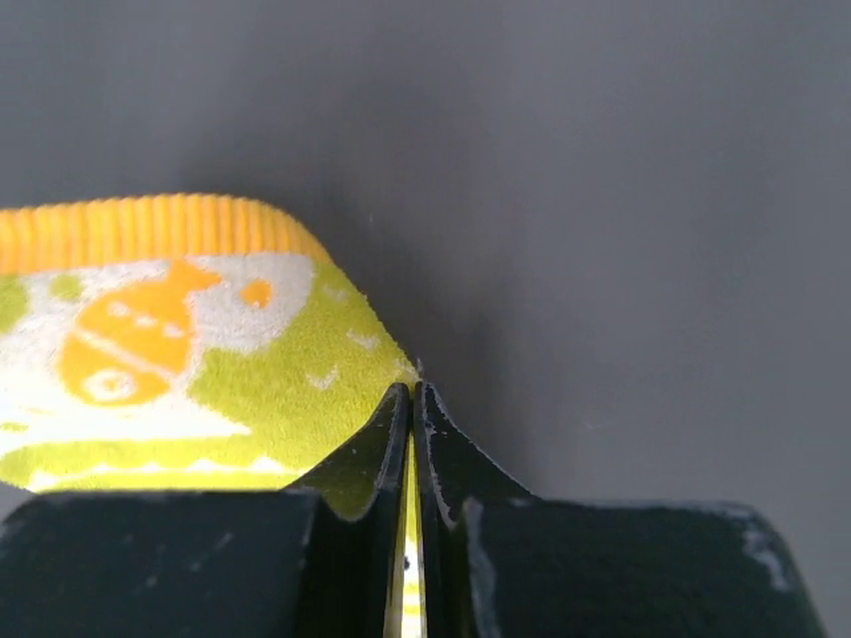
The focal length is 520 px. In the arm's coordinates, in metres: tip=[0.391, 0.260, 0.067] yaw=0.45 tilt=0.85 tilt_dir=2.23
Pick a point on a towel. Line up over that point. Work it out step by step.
Towel: pixel (190, 346)
Spot straight below the gripper: (442, 371)
Offset right in the picture ≈ -0.055 m
Offset up in the picture ≈ 0.014 m
Picture right, in the arm's axes = (cos(yaw), sin(yaw)) = (cos(0.45), sin(0.45)) = (0.900, 0.435)
Picture up, in the arm's axes = (-sin(yaw), cos(yaw)) = (-0.435, 0.900)
Move = offset right * picture right + offset up * picture up = -0.055 * (0.900, 0.435) + 0.014 * (-0.435, 0.900) = (-0.056, -0.011) m
New position = tip + move = (0.391, 0.260) + (-0.056, -0.011) = (0.335, 0.249) m
Distance to move = sqrt((-0.056)^2 + (-0.011)^2) = 0.057 m
Lined up to begin with (within 0.02 m)? 0.057 >= 0.02, so no
